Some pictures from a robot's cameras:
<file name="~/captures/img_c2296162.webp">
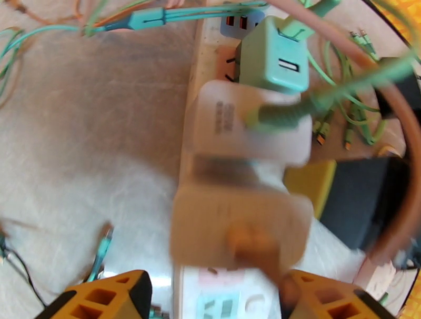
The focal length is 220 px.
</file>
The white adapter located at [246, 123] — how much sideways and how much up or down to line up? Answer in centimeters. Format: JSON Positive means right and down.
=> {"right_cm": 1.1, "down_cm": -6.3}
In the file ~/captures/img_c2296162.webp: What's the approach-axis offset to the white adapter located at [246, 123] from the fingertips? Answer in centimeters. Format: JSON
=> {"result_cm": 2.0}
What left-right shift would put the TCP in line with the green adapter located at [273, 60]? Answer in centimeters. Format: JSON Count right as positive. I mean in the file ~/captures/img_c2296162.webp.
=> {"right_cm": 2.6}
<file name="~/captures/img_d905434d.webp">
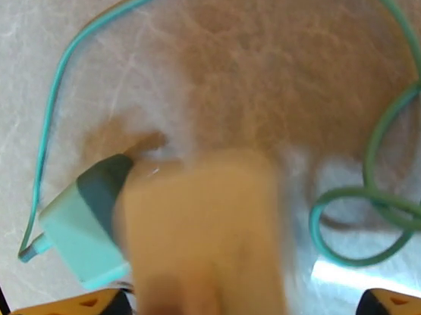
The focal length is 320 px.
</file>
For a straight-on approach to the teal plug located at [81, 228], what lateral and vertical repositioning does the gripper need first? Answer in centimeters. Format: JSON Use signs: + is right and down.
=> {"right_cm": -6.1, "down_cm": -0.8}
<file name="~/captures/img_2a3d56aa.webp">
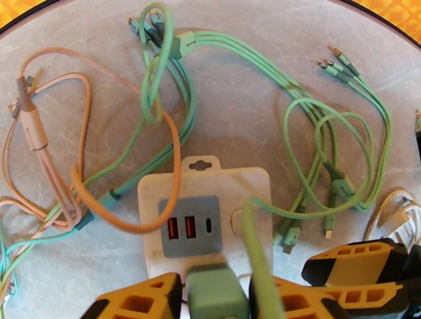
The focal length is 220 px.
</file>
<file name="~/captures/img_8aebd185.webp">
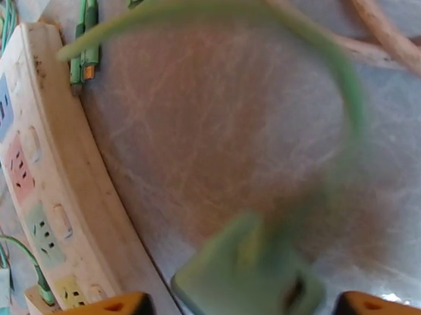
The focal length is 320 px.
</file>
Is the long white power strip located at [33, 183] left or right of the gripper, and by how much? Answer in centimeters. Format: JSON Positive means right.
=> {"right_cm": -11.3}
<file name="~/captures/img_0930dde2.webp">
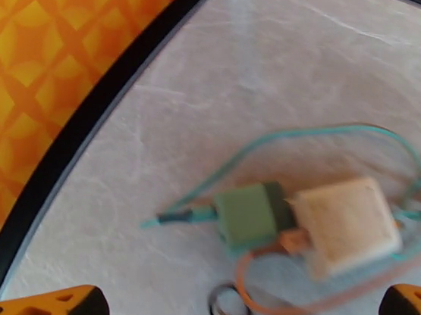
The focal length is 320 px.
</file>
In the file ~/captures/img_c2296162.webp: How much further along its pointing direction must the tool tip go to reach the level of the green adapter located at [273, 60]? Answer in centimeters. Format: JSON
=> {"result_cm": 4.1}
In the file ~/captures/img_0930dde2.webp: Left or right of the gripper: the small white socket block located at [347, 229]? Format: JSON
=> {"result": "right"}
